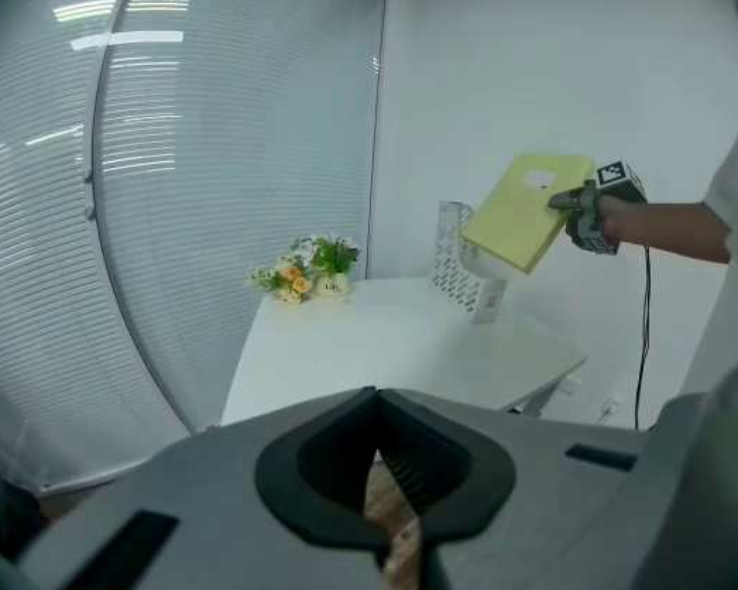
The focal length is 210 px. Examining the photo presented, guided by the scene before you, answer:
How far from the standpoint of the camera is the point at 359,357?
419 mm

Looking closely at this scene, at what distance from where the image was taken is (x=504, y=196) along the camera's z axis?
0.459 m

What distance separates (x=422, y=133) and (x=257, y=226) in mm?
987

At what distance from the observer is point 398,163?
101.6cm

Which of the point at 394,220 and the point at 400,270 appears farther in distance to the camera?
the point at 400,270

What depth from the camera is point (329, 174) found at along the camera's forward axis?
830 millimetres

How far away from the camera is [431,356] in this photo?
42.8 cm

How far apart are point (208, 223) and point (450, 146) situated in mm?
1125

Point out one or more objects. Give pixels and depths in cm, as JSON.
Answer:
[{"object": "file holder", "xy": [463, 261], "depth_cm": 59.9}, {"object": "folder", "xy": [527, 213], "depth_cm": 40.0}]

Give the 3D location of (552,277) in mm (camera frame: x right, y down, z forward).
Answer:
(780, -70, 731)

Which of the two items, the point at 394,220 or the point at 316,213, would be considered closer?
the point at 316,213

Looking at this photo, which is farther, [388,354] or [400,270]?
[400,270]

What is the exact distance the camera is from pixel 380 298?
0.660 metres

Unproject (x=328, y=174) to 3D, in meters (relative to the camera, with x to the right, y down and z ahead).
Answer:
(-0.178, -0.514, 0.826)

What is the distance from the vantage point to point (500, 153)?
750mm

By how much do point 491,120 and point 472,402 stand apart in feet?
3.733

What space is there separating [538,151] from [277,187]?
1073mm

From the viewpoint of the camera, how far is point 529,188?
1.324ft
